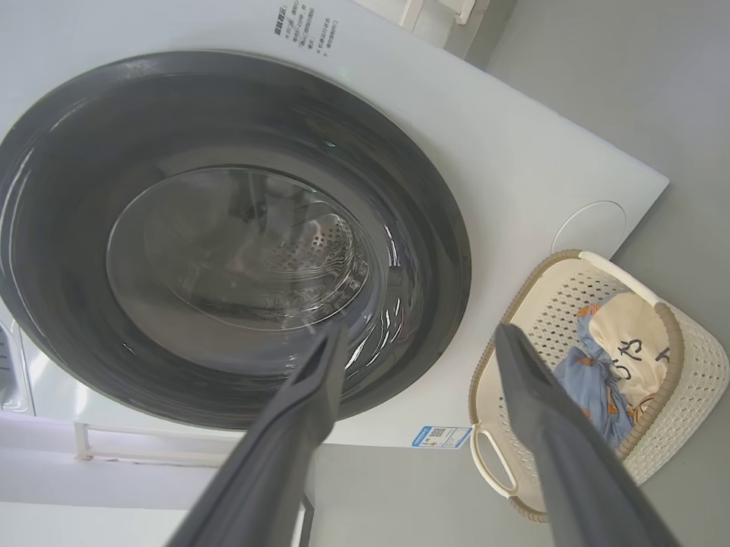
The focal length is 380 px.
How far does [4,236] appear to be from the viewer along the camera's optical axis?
1.136 feet

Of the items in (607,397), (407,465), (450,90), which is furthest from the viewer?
(407,465)

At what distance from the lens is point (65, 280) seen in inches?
15.64

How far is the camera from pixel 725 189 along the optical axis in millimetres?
389

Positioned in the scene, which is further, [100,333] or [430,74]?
[100,333]

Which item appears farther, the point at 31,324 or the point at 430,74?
the point at 31,324

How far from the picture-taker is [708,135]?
424mm

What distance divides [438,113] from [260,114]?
0.164 metres

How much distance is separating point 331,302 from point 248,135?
0.253m

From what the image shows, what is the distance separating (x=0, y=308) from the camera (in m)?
0.441

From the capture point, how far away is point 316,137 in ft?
1.098

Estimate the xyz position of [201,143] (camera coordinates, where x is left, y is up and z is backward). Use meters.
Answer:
(0.137, 0.109, -0.341)

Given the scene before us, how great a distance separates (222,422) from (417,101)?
0.479 meters

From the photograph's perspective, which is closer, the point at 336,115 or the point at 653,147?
the point at 336,115

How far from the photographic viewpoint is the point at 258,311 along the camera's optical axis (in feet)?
1.724

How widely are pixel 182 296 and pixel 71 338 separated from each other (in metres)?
0.115

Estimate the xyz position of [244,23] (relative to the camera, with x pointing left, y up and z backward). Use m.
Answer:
(0.095, 0.200, -0.323)

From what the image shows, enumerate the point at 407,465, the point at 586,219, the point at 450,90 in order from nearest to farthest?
the point at 450,90 < the point at 586,219 < the point at 407,465

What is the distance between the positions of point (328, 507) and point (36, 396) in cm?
122.9

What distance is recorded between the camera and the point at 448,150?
38.7 cm

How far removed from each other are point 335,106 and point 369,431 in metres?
0.514

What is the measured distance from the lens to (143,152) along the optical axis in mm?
339

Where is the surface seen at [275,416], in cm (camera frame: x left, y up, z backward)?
(1.8, -3.0, -7.8)
